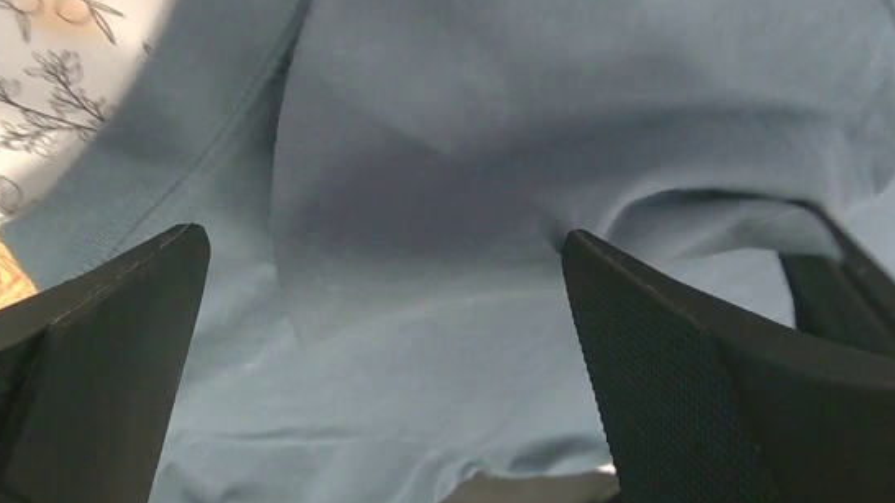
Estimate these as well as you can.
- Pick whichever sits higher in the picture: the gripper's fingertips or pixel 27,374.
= the gripper's fingertips
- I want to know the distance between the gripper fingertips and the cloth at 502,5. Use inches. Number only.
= 2.4
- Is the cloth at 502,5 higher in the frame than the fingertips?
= yes
